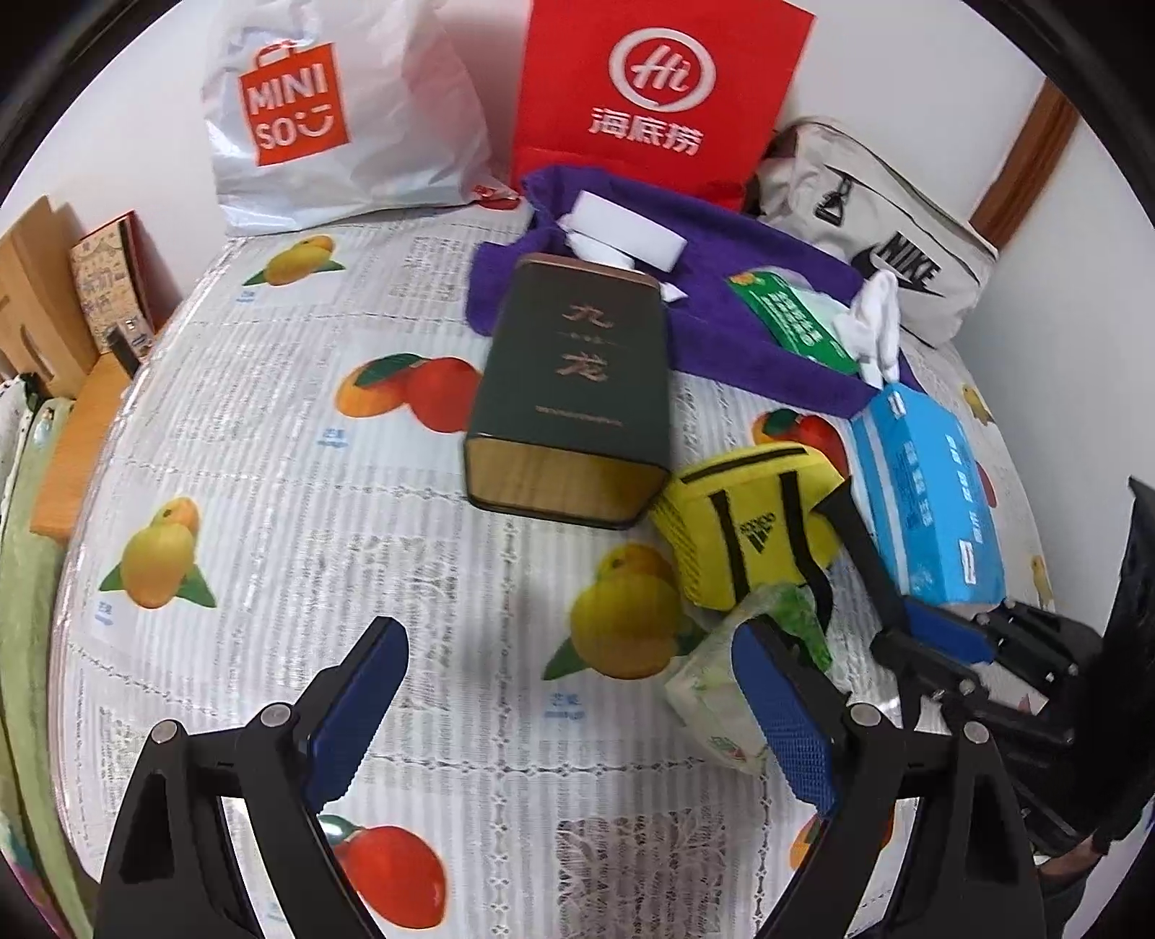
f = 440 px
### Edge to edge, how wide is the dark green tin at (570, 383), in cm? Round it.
The span of the dark green tin at (570, 383) from edge to edge is 8 centimetres.

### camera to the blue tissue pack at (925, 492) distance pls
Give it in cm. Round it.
The estimated depth of the blue tissue pack at (925, 492) from the camera is 20 centimetres.

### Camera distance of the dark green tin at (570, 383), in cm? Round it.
The dark green tin at (570, 383) lies at roughly 17 centimetres from the camera.

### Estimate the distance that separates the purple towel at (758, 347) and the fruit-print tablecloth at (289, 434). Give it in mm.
In the real scene, the purple towel at (758, 347) and the fruit-print tablecloth at (289, 434) are separated by 277 millimetres, point to point.

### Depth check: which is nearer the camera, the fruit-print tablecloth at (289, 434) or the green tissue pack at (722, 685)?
Of the green tissue pack at (722, 685) and the fruit-print tablecloth at (289, 434), the one nearer the lens is the green tissue pack.

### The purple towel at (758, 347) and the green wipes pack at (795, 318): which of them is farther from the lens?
Of the purple towel at (758, 347) and the green wipes pack at (795, 318), the more remote from the camera is the green wipes pack.

